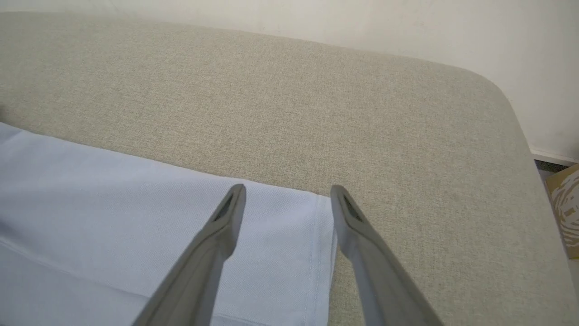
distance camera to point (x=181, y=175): 223mm
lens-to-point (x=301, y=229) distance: 205mm
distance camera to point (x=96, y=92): 280mm
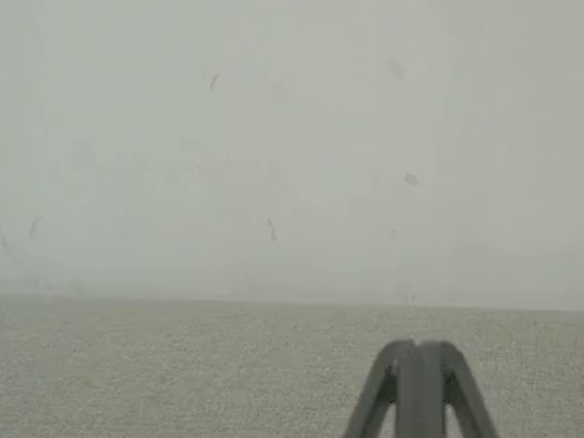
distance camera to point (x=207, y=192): 605mm
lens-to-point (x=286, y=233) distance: 598mm
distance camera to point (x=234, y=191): 597mm
